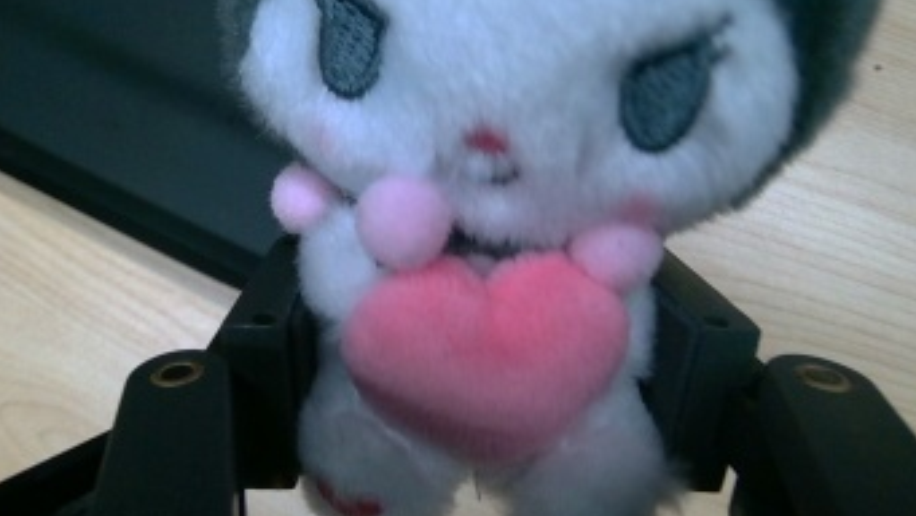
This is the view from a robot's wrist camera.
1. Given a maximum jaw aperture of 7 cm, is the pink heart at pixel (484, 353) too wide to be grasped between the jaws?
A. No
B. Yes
A. No
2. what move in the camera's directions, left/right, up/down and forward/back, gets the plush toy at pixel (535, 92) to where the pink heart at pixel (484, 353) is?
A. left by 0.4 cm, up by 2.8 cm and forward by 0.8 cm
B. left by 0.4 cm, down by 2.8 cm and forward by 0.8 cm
B. left by 0.4 cm, down by 2.8 cm and forward by 0.8 cm
